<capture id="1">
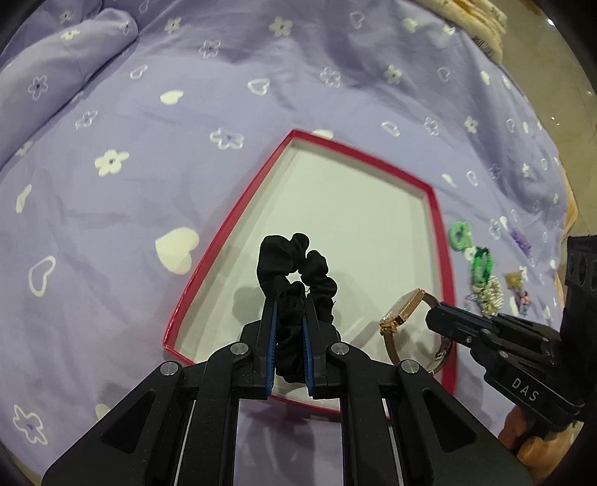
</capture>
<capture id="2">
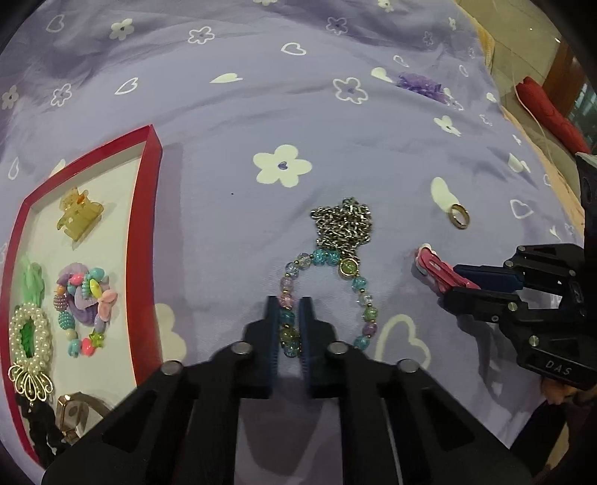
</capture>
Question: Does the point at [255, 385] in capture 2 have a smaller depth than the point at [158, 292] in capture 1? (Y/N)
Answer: Y

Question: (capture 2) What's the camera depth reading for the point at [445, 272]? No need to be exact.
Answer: 12 cm

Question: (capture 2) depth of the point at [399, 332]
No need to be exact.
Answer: 12 cm

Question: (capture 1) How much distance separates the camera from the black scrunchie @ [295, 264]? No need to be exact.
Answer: 13 cm

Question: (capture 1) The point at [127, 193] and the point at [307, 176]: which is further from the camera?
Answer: The point at [307, 176]

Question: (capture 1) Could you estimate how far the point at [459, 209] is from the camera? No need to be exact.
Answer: 31 cm

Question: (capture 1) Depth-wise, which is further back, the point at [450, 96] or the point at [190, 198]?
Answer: The point at [450, 96]

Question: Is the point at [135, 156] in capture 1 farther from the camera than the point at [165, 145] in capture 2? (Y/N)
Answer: Y

